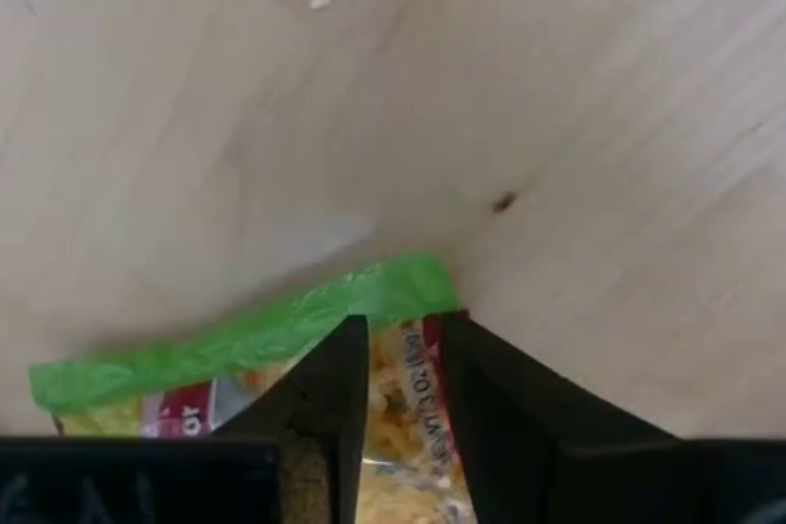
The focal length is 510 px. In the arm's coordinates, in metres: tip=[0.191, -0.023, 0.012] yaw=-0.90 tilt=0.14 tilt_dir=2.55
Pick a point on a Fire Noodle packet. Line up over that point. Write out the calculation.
Fire Noodle packet: pixel (165, 391)
Where the gripper would land: (402, 304)
Gap right in the picture ≈ -0.063 m
Gap up in the picture ≈ -0.029 m
Picture right, in the arm's axes = (cos(yaw), sin(yaw)) = (cos(-0.90), sin(-0.90)) = (0.622, -0.783)
Picture up, in the arm's axes = (-sin(yaw), cos(yaw)) = (0.783, 0.622)
Move = gap right × picture right + gap up × picture up = -0.063 × (0.622, -0.783) + (-0.029) × (0.783, 0.622) = (-0.062, 0.031) m
New position = tip + move = (0.191, -0.023) + (-0.062, 0.031) = (0.129, 0.008) m
Length of the move = √((-0.062)² + 0.031²) = 0.069 m
Lined up before the move (within 0.02 m)? 0.069 ≥ 0.02, so no
